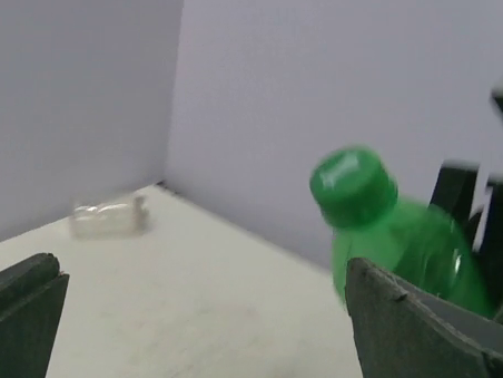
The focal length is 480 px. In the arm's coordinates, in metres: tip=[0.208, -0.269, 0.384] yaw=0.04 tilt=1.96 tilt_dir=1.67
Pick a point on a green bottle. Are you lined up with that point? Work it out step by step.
Green bottle: pixel (394, 238)
Going straight down, the gripper lands: below the picture
Offset right in the picture ≈ 0.078 m
Offset up in the picture ≈ 0.046 m
Picture right, in the arm's axes = (cos(yaw), sin(yaw)) = (cos(0.04), sin(0.04)) = (0.999, 0.040)
Picture up, in the arm's axes = (-sin(yaw), cos(yaw)) = (-0.040, 0.999)
Move = offset right · picture right + offset up · picture up = 0.078 · (0.999, 0.040) + 0.046 · (-0.040, 0.999) = (0.076, 0.049) m
Goal = tip + move = (0.208, -0.269) + (0.076, 0.049) = (0.284, -0.220) m
Distance to move = √(0.076² + 0.049²) = 0.090 m
Lined up (within 0.02 m)? 0.090 ≥ 0.02, so no
